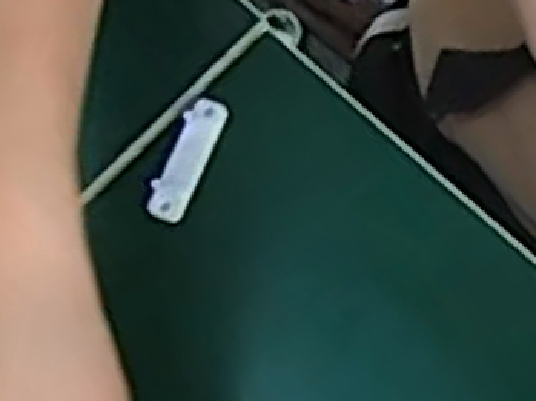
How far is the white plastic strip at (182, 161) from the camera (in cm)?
35.0
